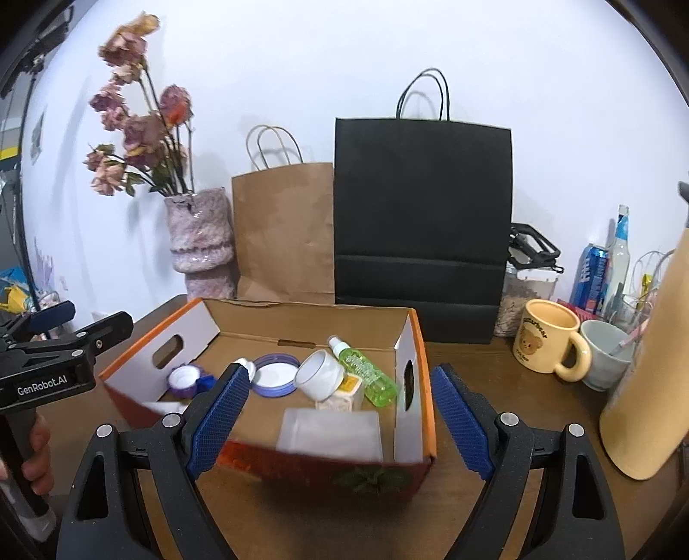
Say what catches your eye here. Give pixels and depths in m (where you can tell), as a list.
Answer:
- lavender lid (276, 374): 0.311 m
- yellow mug (548, 343): 0.267 m
- black paper bag (422, 228): 0.338 m
- green spray bottle (366, 376)
- frosted plastic case (331, 432): 0.193 m
- grey cup (605, 353)

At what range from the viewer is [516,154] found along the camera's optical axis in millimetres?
348

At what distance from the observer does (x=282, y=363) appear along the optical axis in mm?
333

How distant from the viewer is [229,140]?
44.1cm

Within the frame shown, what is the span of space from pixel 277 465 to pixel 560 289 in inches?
23.20

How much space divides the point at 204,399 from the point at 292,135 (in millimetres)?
472

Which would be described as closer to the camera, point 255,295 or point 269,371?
point 269,371

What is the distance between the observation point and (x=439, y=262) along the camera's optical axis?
1.141 ft

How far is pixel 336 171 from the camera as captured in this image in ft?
1.105

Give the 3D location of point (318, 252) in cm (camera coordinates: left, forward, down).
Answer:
(3.7, 42.2, -6.3)

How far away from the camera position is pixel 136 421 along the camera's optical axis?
0.193m

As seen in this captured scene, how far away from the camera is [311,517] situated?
0.151m

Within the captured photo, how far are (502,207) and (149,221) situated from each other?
2.569 ft

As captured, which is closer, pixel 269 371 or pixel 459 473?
pixel 459 473

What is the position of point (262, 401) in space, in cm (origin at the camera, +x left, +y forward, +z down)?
(9.0, 27.6, 12.5)

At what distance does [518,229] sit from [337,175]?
1.010 feet

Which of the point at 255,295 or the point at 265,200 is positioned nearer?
the point at 265,200

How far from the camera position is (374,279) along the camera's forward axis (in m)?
0.376
